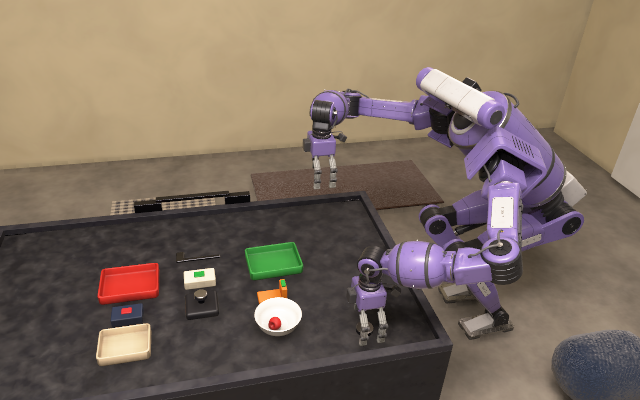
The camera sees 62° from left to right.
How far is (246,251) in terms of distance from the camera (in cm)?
185.4

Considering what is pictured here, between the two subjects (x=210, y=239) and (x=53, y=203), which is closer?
(x=210, y=239)

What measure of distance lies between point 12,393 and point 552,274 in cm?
215.6

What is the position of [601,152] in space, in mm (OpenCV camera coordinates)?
(1753, -296, 3326)

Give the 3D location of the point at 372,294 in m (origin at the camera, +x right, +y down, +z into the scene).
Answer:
(0.145, 0.262, 1.479)

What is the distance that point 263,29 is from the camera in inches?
116.29

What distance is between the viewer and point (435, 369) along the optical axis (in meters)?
1.595

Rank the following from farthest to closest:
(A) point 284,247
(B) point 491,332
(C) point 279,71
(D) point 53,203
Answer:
(C) point 279,71 → (D) point 53,203 → (B) point 491,332 → (A) point 284,247

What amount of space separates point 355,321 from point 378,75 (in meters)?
1.999

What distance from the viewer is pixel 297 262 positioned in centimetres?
185.6

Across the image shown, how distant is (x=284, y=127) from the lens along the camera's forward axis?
130.32 inches

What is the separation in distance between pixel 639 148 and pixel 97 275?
284.2 cm

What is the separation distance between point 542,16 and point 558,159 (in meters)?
1.877

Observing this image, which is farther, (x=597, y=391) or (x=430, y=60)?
(x=430, y=60)

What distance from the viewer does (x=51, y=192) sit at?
9.385 ft

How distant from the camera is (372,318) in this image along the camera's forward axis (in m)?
1.657

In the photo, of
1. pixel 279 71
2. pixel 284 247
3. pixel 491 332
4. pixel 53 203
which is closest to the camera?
pixel 284 247

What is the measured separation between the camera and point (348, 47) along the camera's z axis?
3.126 metres

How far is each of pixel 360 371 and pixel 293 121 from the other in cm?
205.3

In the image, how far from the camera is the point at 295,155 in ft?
10.867

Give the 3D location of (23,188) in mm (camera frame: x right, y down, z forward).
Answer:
(-1600, -62, 2883)

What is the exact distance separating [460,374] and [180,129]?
82.08 inches
